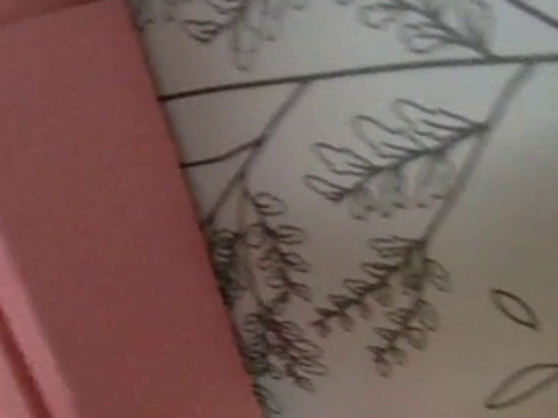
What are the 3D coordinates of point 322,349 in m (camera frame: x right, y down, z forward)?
(0.005, 0.016, 0.089)

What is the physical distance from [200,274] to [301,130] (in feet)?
0.07

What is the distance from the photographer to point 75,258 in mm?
74

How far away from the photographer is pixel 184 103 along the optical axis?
0.284 ft

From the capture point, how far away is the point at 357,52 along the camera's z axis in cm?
7.4

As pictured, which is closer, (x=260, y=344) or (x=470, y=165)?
(x=470, y=165)

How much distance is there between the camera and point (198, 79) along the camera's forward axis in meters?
0.08

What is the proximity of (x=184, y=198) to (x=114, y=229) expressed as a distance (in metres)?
0.01

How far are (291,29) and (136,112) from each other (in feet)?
0.06

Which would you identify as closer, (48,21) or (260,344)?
(48,21)

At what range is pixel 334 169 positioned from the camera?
3.15 inches

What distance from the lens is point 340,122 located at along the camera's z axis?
0.08 meters

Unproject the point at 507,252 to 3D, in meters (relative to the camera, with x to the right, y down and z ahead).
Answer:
(0.020, 0.004, 0.074)

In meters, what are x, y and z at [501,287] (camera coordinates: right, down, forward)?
(0.020, 0.007, 0.075)

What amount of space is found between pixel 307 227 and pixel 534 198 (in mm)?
23

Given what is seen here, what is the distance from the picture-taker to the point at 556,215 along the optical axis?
0.07 meters

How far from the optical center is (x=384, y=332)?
0.277ft

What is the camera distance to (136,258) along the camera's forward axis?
8.0cm

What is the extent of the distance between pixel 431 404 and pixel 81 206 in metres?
0.04
